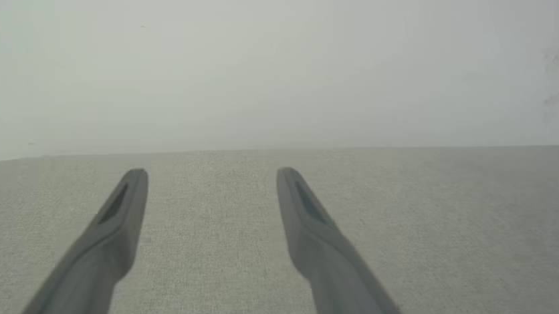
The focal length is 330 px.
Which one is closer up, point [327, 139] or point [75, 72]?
point [75, 72]
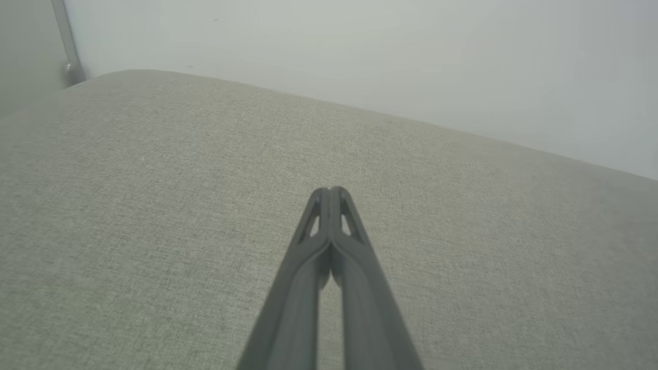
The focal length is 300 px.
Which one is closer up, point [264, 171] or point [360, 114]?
point [264, 171]
